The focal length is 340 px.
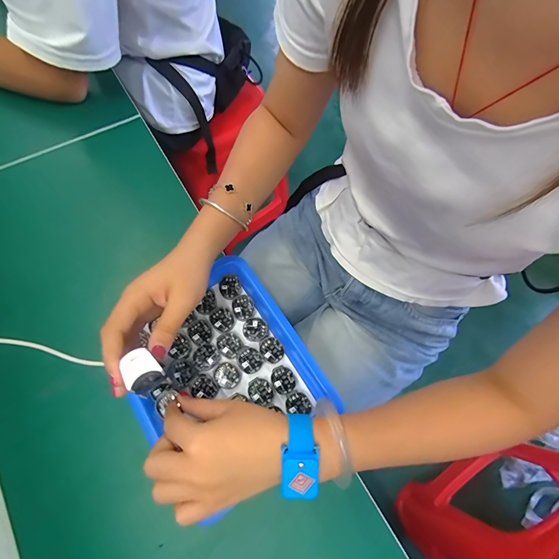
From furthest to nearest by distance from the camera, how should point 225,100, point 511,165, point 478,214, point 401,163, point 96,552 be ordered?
point 225,100, point 96,552, point 401,163, point 478,214, point 511,165

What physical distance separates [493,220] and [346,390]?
32.9 cm

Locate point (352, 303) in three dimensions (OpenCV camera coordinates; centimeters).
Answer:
(11.0, 3.6, 50.4)

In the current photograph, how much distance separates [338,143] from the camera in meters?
0.776

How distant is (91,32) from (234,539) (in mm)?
570

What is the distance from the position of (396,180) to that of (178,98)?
526mm

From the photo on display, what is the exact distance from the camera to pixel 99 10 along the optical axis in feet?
1.307

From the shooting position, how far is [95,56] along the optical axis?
42.7 centimetres

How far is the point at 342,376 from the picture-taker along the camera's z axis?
18.77 inches

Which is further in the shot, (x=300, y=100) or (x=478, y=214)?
(x=300, y=100)

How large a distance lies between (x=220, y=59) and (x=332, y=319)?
55.0 cm

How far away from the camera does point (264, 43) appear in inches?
64.70

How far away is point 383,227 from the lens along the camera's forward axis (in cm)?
37.2

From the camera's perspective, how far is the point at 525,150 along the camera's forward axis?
0.600 feet

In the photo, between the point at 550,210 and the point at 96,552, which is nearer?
the point at 550,210

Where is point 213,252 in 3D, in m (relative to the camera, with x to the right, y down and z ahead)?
(-0.066, -0.027, 0.334)

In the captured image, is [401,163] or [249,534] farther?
[249,534]

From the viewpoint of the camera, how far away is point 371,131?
10.09 inches

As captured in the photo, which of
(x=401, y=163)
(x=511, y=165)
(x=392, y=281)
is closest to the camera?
(x=511, y=165)

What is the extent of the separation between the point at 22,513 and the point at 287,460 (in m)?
0.259

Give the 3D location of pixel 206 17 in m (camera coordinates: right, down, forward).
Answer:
(-0.127, -0.460, 0.589)

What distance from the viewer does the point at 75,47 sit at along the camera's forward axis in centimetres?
40.2

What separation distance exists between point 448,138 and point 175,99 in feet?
1.852
